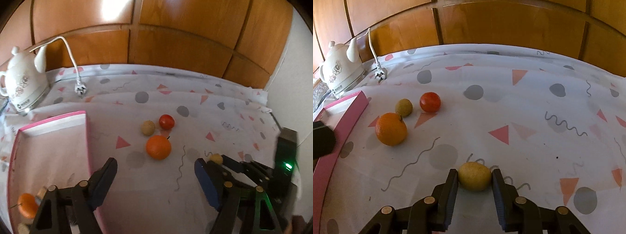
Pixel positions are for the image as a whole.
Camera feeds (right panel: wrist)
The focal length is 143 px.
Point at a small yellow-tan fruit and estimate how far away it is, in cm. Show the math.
Position in the image: (475, 176)
Endpoints: (458, 176), (491, 176)
Span in pixels = 491 - 458 = 33 px
Actual span ~ 2.7 cm
Depth = focal length * actual span / span in pixels = 143 * 2.7 / 33 = 11.7 cm
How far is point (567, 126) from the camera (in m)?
0.158
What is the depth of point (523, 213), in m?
0.067
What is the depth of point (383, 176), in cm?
12.6
